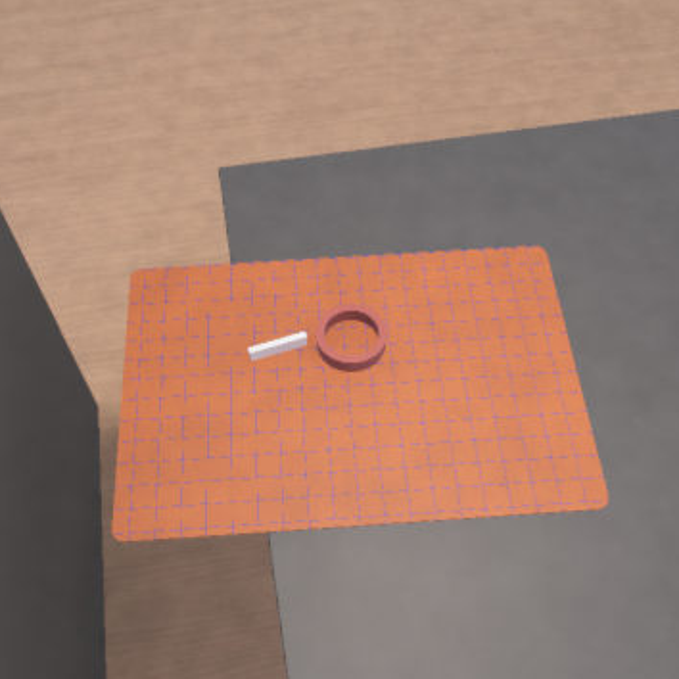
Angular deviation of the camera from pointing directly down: 34°
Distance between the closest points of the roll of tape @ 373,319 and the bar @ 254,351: 1.3 centimetres
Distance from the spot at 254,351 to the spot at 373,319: 17.1 centimetres
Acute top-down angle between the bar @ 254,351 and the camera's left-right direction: 19°
